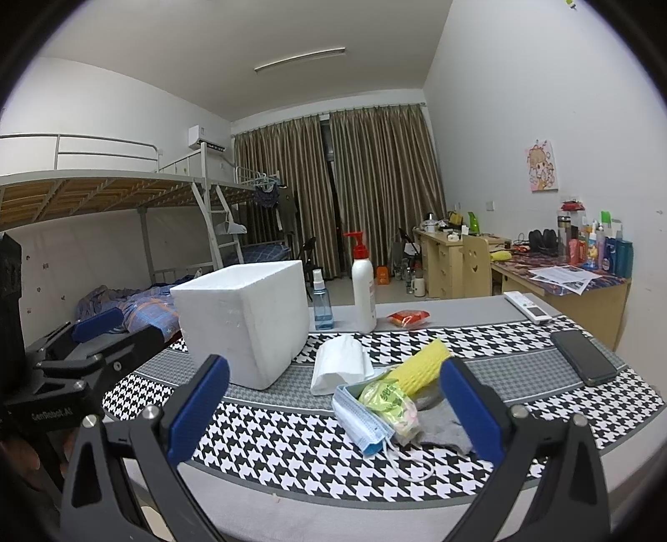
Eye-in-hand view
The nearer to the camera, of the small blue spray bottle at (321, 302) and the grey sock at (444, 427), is the grey sock.
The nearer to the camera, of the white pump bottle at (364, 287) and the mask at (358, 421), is the mask.
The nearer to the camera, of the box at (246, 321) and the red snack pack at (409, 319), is the box.
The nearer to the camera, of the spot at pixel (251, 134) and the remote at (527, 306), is the remote at (527, 306).
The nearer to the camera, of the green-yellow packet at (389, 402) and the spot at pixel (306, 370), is the green-yellow packet at (389, 402).
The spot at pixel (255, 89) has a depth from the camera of 283 cm.
